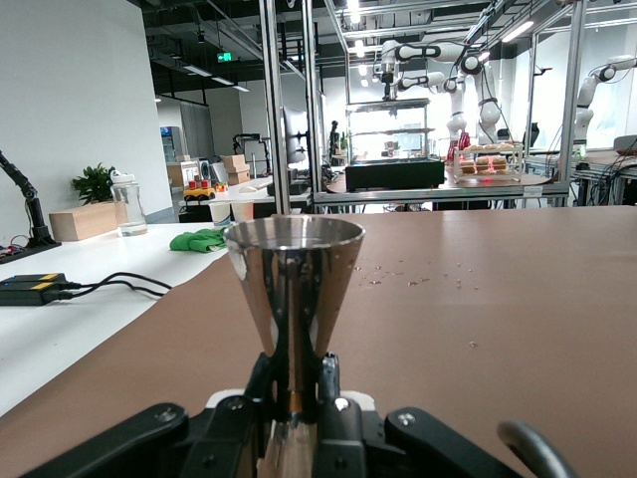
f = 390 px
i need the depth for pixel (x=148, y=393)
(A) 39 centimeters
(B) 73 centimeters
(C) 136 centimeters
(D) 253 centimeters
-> A
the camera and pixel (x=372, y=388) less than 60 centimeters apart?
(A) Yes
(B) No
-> A
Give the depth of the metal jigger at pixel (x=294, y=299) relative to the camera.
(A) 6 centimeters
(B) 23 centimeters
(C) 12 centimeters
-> C
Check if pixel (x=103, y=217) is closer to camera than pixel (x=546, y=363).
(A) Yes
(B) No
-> B
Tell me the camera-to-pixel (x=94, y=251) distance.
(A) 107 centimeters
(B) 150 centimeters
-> A
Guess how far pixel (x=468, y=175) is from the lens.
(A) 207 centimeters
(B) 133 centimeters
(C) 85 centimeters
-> A
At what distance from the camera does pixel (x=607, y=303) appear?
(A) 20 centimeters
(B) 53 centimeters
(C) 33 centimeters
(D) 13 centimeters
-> B
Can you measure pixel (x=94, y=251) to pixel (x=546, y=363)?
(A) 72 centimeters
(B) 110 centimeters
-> B
